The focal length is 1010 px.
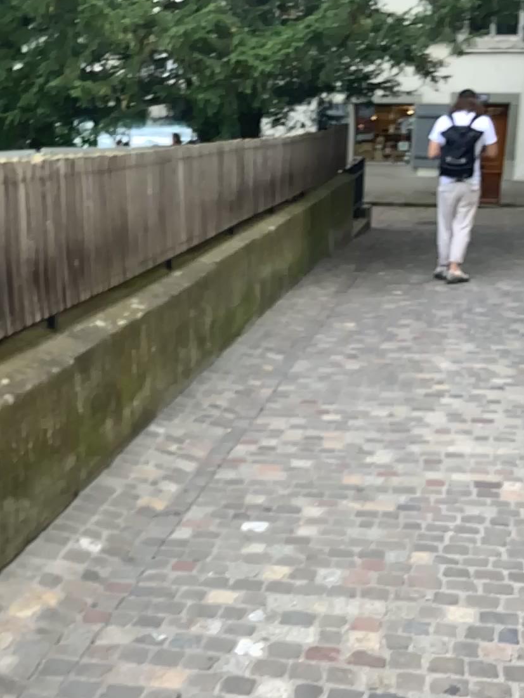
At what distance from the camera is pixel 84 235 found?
4.41 metres

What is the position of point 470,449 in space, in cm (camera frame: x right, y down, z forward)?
(94, 45, 461)

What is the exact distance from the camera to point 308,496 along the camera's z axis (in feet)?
13.2

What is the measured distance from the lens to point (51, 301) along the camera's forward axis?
4027 mm

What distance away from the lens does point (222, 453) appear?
457 centimetres

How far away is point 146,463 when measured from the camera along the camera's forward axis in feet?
14.5

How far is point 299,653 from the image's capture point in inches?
109

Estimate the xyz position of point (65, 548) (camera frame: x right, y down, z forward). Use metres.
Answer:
(-0.69, 0.70, 3.49)

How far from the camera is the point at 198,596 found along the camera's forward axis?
3.13 metres

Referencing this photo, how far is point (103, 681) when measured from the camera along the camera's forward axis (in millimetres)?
2620

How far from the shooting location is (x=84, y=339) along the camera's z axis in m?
4.13

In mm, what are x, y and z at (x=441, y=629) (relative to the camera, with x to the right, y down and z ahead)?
(518, 809, 2890)
